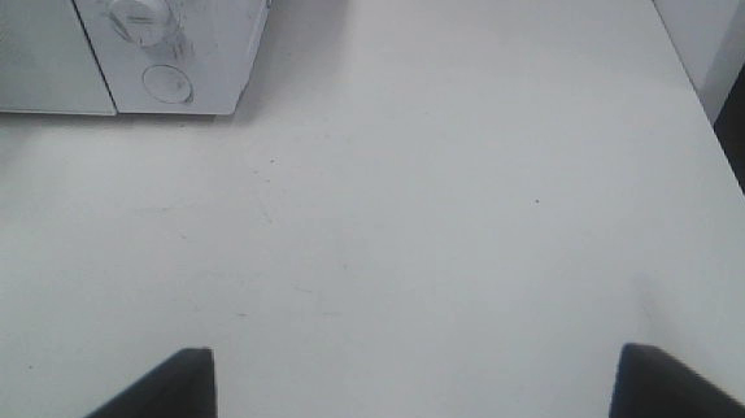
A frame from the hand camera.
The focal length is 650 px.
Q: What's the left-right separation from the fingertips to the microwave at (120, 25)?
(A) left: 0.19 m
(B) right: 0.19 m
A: A
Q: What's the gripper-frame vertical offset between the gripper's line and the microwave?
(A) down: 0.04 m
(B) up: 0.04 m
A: B
